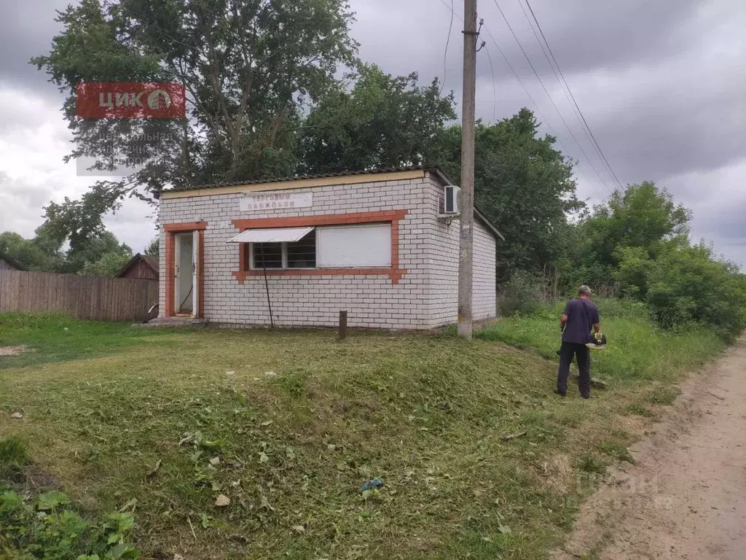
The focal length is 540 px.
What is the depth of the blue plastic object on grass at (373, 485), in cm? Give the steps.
Opposite edges: (360, 488), (384, 484)
Real size ≈ 19.4 cm
Size in pixels = √((384 − 360)² + (488 − 484)²) = 24 px
Depth = focal length × real size ÷ size in pixels = 540 × 19.4 ÷ 24 = 436.5 cm
